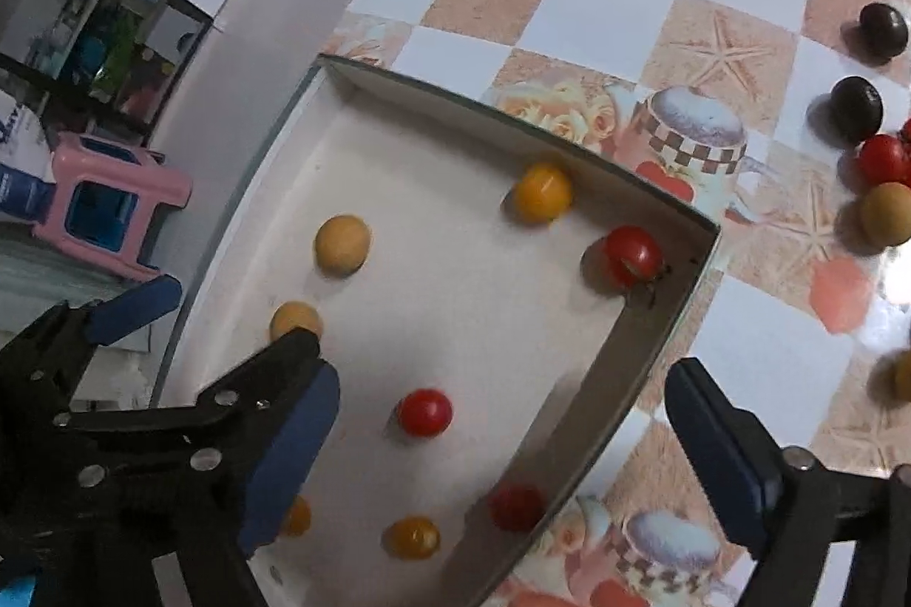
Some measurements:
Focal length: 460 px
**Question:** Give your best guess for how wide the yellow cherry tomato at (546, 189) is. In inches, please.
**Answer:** 0.9 inches or so.

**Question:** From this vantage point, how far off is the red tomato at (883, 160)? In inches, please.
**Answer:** Maybe 5.3 inches.

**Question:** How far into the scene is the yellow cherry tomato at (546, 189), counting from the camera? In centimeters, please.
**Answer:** Roughly 17.5 centimeters from the viewpoint.

